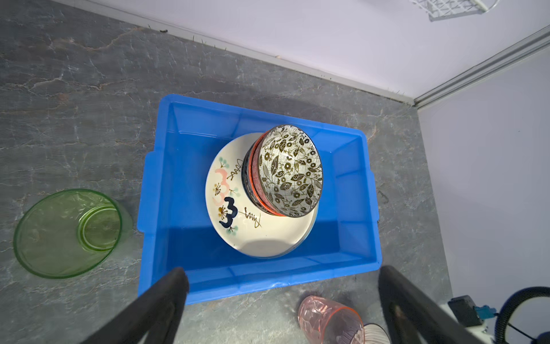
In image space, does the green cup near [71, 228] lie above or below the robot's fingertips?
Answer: The green cup near [71, 228] appears above the robot's fingertips in the picture.
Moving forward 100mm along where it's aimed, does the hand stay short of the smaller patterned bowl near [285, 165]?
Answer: yes
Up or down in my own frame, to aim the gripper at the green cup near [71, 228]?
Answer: Move the gripper down.
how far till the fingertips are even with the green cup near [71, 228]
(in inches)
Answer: Still 5.6in.
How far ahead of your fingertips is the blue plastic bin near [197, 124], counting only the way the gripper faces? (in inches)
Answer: Approximately 10.1in.
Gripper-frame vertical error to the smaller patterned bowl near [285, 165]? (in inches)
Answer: It's 1.8in down.
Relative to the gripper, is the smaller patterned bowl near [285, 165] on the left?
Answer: no
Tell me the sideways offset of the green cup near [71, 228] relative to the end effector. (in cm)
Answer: From here, 27.8cm left.
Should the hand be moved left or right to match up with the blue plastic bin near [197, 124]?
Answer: Going by the photo, left.
